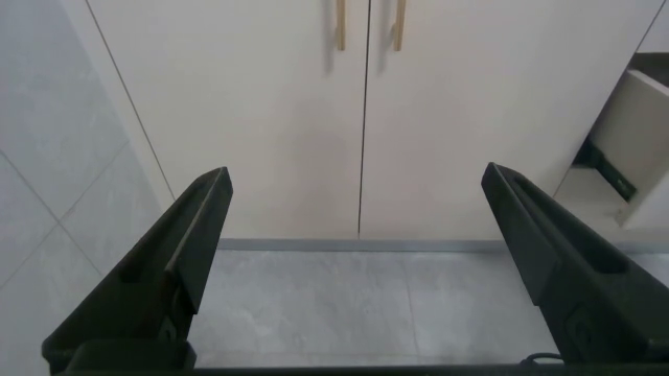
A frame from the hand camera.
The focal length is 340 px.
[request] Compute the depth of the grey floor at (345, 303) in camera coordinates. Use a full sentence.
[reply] Relative to the camera, the grey floor at (345, 303) sits at a depth of 0.841 m.
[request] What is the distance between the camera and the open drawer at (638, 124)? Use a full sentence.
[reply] The open drawer at (638, 124) sits 0.534 m from the camera.
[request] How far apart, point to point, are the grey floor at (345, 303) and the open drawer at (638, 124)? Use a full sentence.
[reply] The direct distance between the grey floor at (345, 303) and the open drawer at (638, 124) works out to 0.667 m.
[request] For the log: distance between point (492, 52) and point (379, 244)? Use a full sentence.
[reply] The estimated distance from point (379, 244) to point (492, 52) is 0.558 m.
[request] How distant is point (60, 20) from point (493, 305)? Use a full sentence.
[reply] Measured point to point, point (493, 305) and point (60, 20) are 1.006 m apart.
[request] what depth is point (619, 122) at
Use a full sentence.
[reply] Point (619, 122) sits 0.568 m from the camera.
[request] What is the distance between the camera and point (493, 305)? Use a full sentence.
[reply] Seen from the camera, point (493, 305) lies at a depth of 0.835 m.
